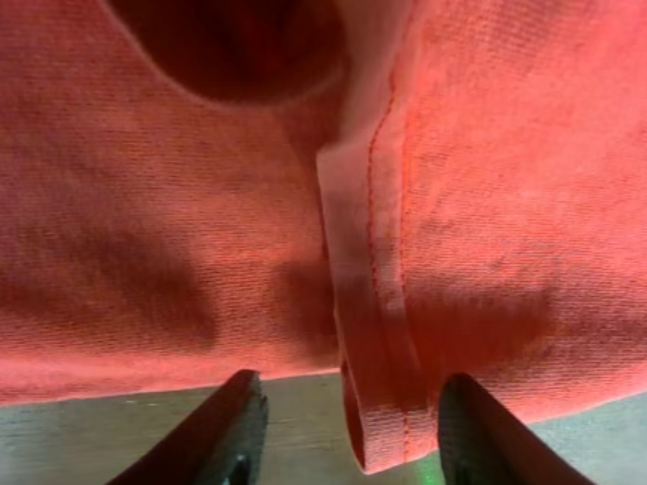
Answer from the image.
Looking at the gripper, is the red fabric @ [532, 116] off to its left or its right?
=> right
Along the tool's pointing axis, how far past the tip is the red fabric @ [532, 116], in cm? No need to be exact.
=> around 1 cm
